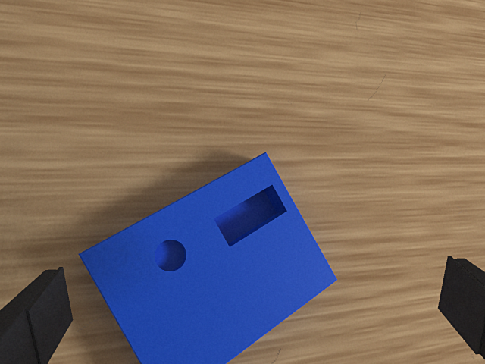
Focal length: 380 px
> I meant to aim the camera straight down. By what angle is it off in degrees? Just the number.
20
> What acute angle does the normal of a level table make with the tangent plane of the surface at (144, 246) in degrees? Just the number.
90
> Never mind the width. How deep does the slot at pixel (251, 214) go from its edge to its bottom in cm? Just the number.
1
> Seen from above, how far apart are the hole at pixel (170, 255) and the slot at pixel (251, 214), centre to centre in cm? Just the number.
4
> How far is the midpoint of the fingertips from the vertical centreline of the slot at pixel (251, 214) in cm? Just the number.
3
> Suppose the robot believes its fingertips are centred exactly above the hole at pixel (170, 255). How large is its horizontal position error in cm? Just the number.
2
